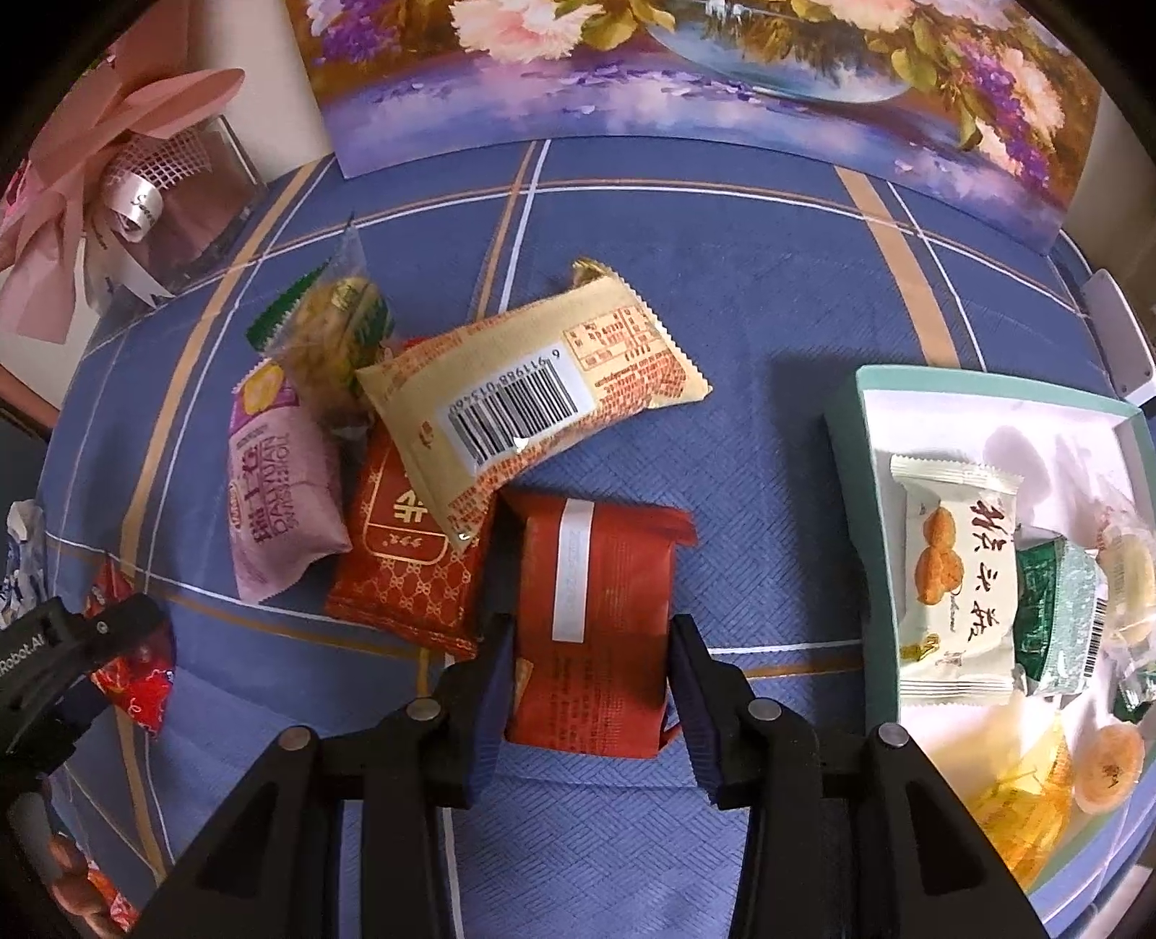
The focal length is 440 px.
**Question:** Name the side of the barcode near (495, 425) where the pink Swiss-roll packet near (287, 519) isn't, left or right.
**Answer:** right

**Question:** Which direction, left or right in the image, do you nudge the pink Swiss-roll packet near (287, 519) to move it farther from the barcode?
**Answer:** left

